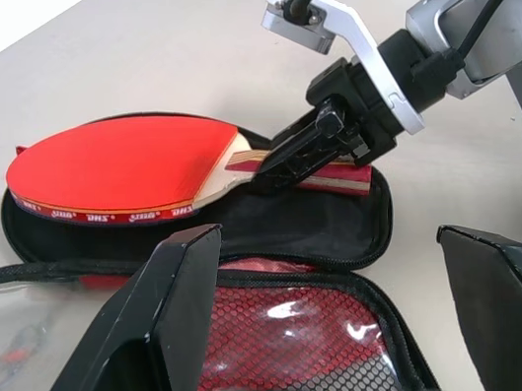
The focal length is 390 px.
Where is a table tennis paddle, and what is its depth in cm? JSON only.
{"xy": [66, 178], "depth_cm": 26.3}
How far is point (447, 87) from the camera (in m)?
0.216
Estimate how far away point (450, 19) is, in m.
0.207
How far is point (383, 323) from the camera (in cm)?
20.3
